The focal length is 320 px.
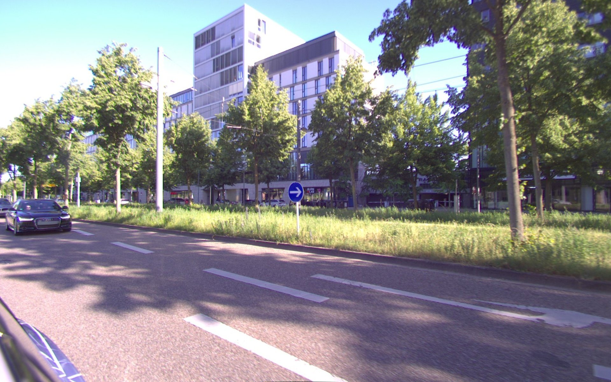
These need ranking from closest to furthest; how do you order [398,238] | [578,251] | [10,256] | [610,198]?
[578,251] < [398,238] < [10,256] < [610,198]

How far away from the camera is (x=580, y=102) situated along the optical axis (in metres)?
14.2

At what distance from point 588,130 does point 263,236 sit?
77.6ft

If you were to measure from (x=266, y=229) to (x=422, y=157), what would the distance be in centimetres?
2201

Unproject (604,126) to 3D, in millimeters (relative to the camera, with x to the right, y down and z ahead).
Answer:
(20628, -4178, 21537)

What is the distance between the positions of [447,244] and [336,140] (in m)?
16.8

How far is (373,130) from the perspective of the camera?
66.6ft

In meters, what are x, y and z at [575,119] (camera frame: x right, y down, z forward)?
(12.74, -3.19, 14.73)

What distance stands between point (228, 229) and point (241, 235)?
697 millimetres

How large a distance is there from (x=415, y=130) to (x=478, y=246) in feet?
85.4

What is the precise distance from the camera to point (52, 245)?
33.7 feet

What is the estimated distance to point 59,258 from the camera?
7.98 metres

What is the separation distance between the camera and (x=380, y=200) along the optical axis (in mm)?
59248

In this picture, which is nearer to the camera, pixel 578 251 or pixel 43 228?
pixel 578 251

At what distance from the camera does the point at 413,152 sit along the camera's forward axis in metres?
26.8

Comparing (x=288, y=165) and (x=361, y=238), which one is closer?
(x=361, y=238)

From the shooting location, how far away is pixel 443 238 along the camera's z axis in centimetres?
766

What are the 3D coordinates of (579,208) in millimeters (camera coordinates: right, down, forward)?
(29208, 1862, 33290)

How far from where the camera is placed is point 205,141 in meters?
33.4

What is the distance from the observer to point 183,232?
39.4 feet

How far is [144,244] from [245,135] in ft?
67.2

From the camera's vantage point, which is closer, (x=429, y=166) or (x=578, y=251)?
(x=578, y=251)

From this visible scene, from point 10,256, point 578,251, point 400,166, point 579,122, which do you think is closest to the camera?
point 578,251
